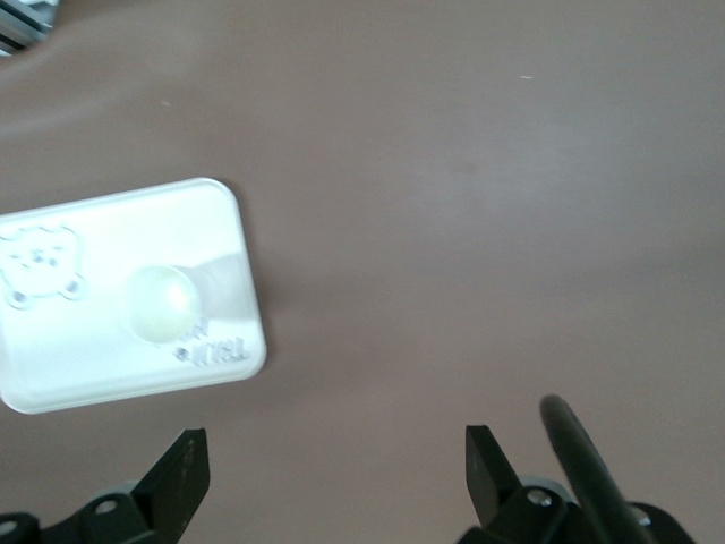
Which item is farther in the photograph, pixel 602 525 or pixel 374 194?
pixel 374 194

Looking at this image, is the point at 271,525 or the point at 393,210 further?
the point at 271,525

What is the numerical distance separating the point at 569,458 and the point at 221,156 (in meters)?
0.446

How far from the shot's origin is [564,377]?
1.580 feet

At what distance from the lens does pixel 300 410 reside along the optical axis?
1.625 ft

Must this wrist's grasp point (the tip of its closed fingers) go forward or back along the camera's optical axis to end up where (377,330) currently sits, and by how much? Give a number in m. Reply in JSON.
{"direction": "forward", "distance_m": 0.320}

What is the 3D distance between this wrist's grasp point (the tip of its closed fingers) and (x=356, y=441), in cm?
35.7

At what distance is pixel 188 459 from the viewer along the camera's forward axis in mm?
133

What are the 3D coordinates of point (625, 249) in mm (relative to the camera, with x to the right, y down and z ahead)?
(280, -26, 467)

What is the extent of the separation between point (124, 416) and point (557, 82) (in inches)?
23.82

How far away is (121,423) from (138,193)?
0.870ft

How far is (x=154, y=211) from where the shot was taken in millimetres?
478

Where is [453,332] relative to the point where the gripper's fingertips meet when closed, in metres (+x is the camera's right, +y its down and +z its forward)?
(0.108, 0.005, 0.317)

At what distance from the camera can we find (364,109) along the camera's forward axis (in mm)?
463

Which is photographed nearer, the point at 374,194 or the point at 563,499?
the point at 563,499

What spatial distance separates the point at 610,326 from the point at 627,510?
434mm

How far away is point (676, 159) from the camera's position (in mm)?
456

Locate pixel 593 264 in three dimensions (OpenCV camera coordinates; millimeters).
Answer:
(245, -10, 469)

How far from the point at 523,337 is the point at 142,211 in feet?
1.446

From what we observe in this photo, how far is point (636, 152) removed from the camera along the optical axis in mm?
457

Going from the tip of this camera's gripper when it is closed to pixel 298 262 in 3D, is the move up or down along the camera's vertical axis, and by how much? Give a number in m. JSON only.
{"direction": "up", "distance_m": 0.072}

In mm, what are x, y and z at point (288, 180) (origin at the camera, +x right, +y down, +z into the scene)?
(-83, -100, 472)

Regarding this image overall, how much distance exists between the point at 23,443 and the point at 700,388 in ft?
2.542

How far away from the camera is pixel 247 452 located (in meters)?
0.502

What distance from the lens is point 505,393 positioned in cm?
48.5
